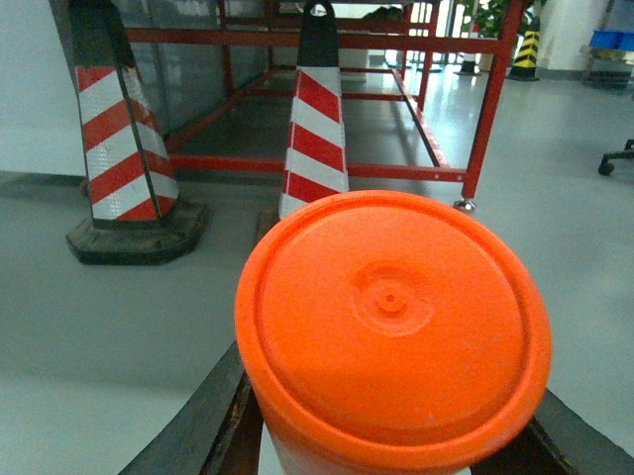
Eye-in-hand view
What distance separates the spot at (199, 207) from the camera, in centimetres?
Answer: 130.1
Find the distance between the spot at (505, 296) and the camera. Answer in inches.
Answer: 2.5
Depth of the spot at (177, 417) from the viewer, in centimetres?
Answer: 6.7
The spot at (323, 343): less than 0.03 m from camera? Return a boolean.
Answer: false
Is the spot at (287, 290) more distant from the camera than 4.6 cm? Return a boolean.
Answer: true
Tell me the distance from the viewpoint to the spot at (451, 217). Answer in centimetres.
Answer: 6.8
